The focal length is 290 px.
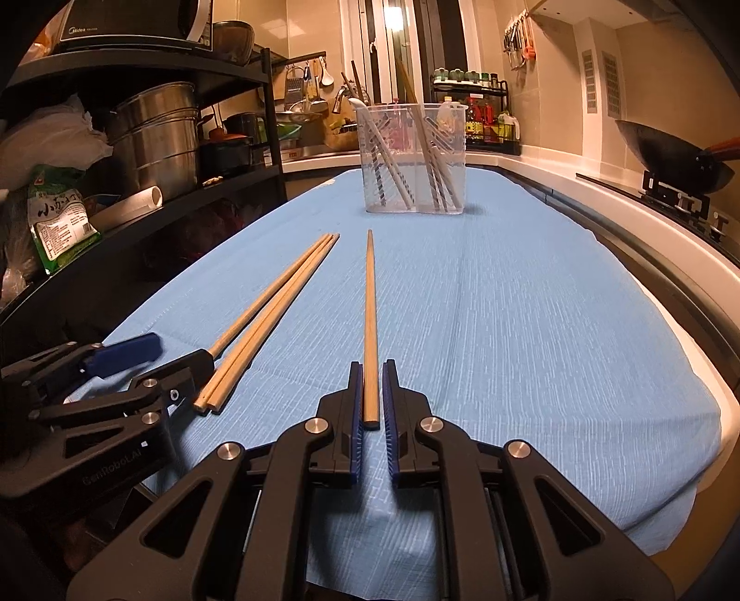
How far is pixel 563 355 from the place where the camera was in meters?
0.130

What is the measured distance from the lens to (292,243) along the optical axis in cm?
30.7

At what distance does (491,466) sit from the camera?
61mm

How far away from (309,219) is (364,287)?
225mm

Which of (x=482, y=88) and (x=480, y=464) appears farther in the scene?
(x=482, y=88)

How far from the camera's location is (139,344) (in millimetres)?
141

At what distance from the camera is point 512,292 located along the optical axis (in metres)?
0.187

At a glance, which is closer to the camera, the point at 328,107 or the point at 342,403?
the point at 342,403

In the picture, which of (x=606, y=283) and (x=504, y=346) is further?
(x=606, y=283)

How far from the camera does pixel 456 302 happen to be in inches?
7.16

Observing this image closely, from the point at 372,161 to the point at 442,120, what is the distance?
114 mm

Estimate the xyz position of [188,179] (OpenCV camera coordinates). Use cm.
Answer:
(-48.0, -32.8, 58.9)

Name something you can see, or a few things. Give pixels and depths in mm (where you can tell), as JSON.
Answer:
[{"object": "desk", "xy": [531, 323], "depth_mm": 155}, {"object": "single chopstick", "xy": [370, 301], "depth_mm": 189}, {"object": "clear holder", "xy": [411, 156]}]

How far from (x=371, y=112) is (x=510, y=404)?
1.228ft

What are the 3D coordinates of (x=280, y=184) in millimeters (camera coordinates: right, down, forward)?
(-339, -451, 977)

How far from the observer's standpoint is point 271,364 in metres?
0.145

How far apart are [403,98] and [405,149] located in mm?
1365

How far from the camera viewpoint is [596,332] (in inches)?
5.52
